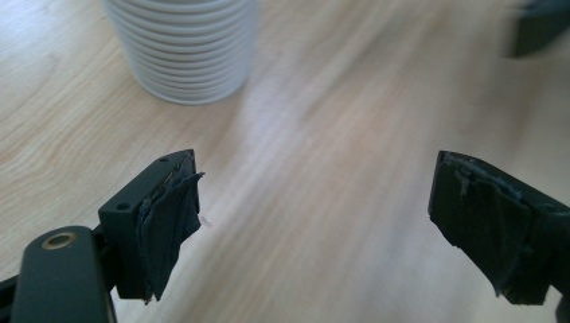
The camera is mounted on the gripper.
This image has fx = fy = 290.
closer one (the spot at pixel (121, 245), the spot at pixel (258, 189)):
the spot at pixel (121, 245)
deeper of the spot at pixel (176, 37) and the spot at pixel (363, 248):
the spot at pixel (363, 248)
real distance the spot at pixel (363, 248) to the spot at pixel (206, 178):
91 mm
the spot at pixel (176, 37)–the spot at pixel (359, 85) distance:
123 mm
